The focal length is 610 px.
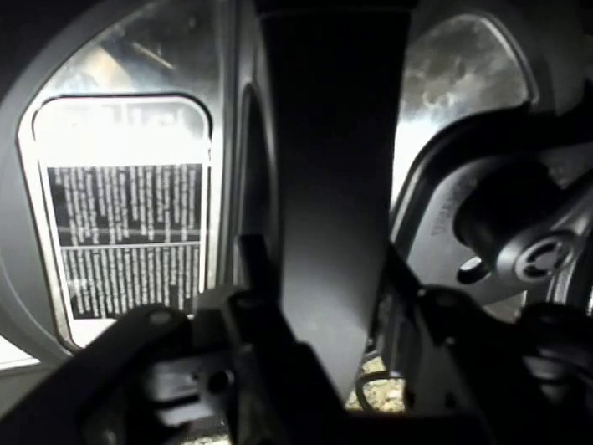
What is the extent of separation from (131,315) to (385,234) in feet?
0.201

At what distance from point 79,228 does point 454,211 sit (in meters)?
0.110

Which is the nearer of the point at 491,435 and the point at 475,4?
the point at 491,435

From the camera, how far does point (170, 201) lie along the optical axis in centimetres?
17.4

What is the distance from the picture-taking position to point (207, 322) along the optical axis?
0.127 metres

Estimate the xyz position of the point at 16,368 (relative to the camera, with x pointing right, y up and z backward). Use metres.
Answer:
(-0.303, -0.159, -0.630)

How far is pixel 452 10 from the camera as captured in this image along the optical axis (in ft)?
0.517

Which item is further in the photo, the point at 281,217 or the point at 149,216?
the point at 149,216

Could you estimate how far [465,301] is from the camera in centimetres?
13.5

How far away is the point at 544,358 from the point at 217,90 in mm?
96

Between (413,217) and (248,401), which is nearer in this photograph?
(248,401)

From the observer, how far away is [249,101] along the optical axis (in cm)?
14.5

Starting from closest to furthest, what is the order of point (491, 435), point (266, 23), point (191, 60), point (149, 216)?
point (491, 435), point (266, 23), point (191, 60), point (149, 216)

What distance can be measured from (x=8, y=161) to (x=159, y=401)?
0.084 metres

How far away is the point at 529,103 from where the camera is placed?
187 millimetres

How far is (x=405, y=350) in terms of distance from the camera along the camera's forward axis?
144mm

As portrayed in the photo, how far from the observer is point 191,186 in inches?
6.79

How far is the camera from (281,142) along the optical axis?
0.131m

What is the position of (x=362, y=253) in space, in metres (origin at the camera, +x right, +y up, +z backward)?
(0.015, -0.007, -0.145)

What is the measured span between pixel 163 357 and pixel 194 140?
0.072 meters

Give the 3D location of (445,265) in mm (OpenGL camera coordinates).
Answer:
(45, -13, -197)

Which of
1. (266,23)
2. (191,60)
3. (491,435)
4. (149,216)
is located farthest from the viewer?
(149,216)

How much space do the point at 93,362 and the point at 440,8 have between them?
0.116 meters
